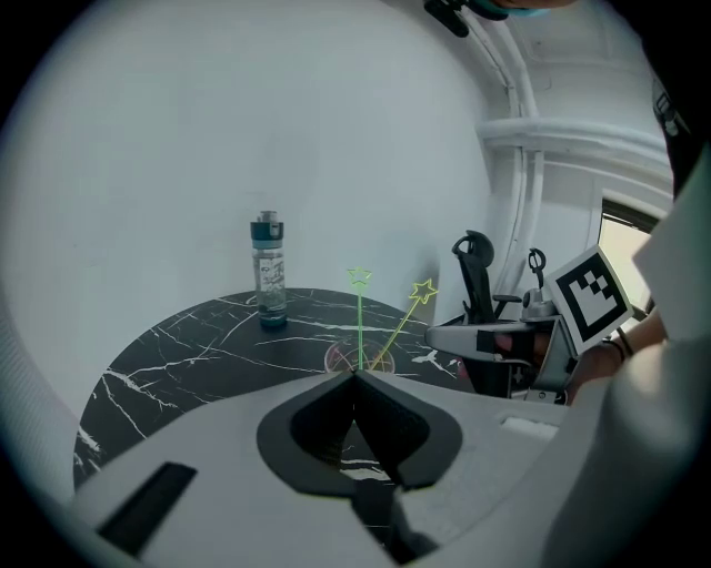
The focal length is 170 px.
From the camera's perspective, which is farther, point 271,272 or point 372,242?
point 372,242

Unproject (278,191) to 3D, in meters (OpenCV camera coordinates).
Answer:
(-0.286, -0.358, 0.555)

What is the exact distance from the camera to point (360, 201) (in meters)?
0.742

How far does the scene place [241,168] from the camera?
1.487ft

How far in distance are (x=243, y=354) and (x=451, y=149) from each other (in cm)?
156.7

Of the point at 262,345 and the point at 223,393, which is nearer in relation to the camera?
the point at 223,393

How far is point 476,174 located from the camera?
1.130 meters

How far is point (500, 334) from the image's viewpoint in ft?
0.372

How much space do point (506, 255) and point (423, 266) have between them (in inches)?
37.64

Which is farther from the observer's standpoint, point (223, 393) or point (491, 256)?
point (491, 256)

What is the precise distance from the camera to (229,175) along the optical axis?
44.1 cm

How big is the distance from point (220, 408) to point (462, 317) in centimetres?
234.9

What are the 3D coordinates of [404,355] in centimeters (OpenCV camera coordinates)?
(11.0, 15.1, 34.0)

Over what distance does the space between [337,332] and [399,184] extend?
2.728 ft

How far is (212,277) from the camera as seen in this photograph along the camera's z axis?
0.524 meters

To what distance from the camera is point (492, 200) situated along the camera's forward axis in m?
1.397

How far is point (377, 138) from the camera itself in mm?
652
